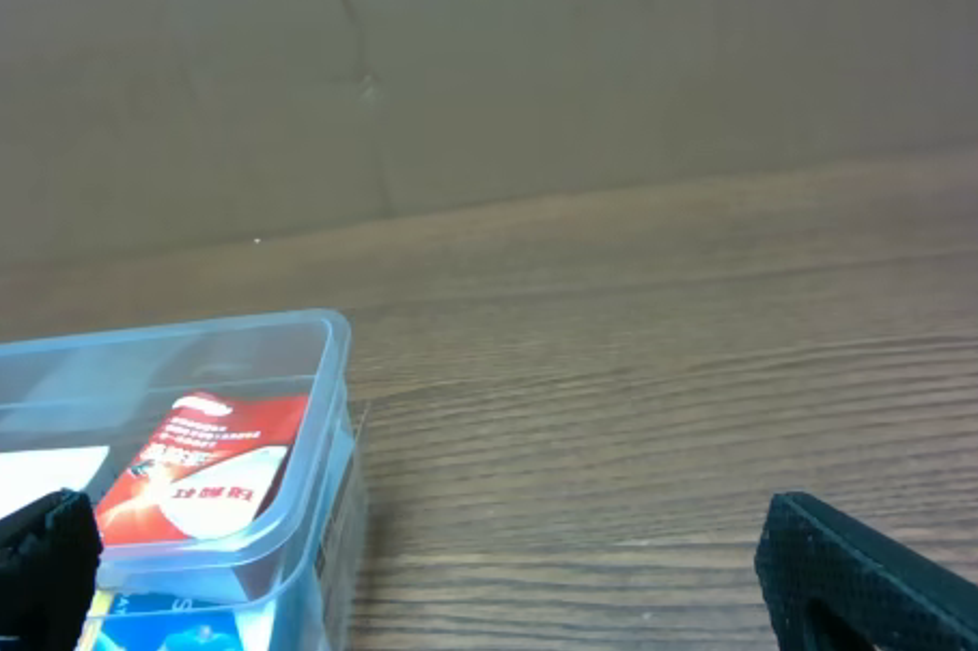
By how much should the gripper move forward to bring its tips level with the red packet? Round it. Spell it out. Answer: Fourteen centimetres
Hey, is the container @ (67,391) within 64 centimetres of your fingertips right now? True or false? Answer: True
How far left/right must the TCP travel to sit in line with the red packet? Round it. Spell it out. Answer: Left by nine centimetres
